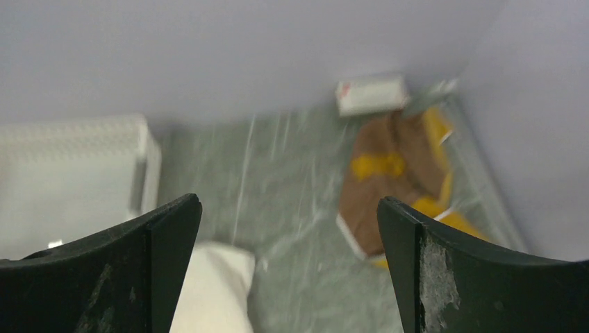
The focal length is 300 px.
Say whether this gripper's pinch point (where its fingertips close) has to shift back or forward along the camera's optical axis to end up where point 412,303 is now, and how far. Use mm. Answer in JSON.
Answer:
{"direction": "back", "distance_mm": 47}

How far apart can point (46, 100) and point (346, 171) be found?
455 millimetres

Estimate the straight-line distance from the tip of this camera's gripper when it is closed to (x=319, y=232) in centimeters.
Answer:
31.1

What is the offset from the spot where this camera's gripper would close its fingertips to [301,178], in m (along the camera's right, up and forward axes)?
(0.008, -0.003, 0.335)

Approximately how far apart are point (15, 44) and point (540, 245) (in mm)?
727

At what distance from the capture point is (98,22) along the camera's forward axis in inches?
13.45

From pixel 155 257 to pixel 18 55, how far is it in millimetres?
421

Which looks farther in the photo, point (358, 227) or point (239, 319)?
point (358, 227)

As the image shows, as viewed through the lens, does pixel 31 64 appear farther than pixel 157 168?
No

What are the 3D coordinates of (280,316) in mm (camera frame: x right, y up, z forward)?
(-26, -202, 401)

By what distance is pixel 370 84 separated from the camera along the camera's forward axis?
1.693ft

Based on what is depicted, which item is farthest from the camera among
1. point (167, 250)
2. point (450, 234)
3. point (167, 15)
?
point (167, 15)

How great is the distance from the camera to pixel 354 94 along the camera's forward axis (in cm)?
50.9

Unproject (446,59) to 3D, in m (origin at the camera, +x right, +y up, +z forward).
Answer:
(0.247, 0.178, 0.502)

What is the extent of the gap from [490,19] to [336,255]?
412mm

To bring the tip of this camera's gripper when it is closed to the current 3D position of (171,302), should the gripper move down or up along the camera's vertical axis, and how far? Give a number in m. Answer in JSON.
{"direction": "down", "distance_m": 0.035}

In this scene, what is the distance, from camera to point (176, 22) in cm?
35.9

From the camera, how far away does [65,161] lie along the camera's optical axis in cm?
50.1

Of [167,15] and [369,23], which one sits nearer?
[167,15]

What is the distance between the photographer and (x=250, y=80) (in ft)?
1.53

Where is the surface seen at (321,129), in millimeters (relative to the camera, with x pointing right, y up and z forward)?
(37, 62, 523)

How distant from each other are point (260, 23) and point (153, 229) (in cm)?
34.5

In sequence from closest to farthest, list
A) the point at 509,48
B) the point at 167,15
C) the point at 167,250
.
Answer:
the point at 167,250, the point at 167,15, the point at 509,48

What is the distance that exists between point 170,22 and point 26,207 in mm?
384

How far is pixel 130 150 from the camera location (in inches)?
19.66

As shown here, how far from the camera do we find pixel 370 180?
44.1 cm

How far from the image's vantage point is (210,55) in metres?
0.41
